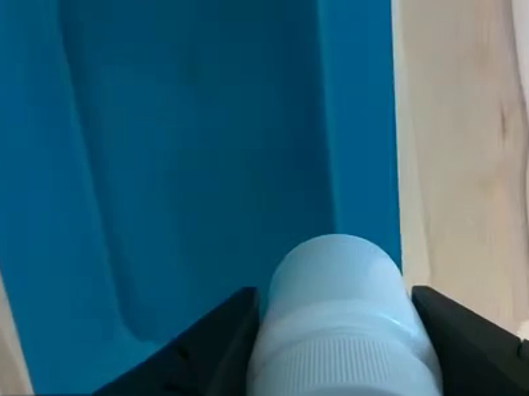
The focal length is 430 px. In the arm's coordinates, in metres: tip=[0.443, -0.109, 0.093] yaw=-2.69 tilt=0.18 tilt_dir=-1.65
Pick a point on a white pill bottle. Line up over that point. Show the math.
White pill bottle: pixel (338, 359)
Where the gripper would land: (343, 310)
Offset right in the picture ≈ -0.009 m
Offset up in the picture ≈ 0.007 m (measured parallel to the ground, though from here the point appears below the landing spot)
Picture right, in the arm's axes = (cos(yaw), sin(yaw)) = (cos(-2.69), sin(-2.69)) = (-0.900, -0.436)
Picture up, in the arm's axes = (-sin(yaw), cos(yaw)) = (0.436, -0.900)
Move = offset right * picture right + offset up * picture up = -0.009 * (-0.900, -0.436) + 0.007 * (0.436, -0.900) = (0.011, -0.002) m
Target = tip + move = (0.443, -0.109) + (0.011, -0.002) = (0.454, -0.111) m
Length of the move = sqrt(0.011^2 + (-0.002)^2) = 0.011 m
Lined up already (within 0.02 m)? 0.011 < 0.02, so yes
